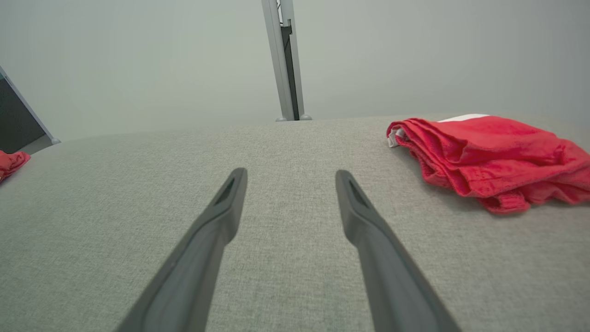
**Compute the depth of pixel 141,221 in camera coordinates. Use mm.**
227mm

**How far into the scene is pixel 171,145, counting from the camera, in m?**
0.38m

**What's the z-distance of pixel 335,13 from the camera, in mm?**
531mm

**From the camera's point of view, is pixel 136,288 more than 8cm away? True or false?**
true

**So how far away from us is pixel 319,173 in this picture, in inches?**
10in

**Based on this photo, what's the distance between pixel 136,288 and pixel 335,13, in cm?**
63cm

